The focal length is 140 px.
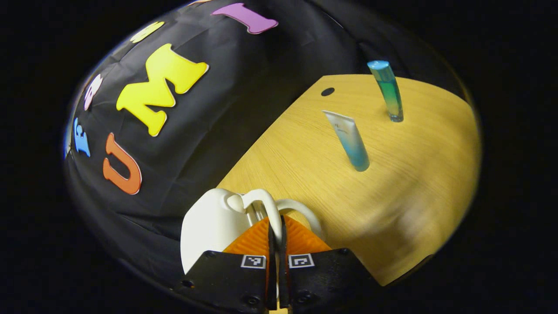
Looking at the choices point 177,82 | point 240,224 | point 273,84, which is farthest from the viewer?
point 273,84

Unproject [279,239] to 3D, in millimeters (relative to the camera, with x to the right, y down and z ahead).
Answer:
(1, 77, 98)

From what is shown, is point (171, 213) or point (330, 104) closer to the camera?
point (330, 104)

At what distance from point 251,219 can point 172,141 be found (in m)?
0.447

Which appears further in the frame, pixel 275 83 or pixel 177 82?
pixel 275 83

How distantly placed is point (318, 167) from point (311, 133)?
125 mm

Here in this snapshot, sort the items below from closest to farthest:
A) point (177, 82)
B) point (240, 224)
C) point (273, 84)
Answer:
point (240, 224)
point (177, 82)
point (273, 84)

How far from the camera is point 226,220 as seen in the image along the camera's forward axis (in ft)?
0.447

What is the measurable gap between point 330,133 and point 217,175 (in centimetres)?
45.8

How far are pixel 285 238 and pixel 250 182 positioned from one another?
341 mm

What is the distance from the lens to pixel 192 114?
379 mm

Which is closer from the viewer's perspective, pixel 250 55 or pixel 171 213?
pixel 250 55

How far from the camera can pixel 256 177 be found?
41.3 cm

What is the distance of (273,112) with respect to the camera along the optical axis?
1.641ft

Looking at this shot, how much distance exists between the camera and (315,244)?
82mm

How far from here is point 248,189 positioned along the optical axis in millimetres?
404

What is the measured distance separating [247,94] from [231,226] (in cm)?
44.9

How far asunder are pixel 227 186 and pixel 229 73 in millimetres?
470

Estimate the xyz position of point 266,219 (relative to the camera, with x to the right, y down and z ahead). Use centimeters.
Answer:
(-1.2, 7.0, 12.7)

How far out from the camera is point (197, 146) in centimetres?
43.9

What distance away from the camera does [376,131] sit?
235 millimetres

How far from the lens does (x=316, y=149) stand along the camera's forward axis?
327 millimetres

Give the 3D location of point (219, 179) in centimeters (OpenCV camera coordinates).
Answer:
(-24.8, 10.3, 54.1)
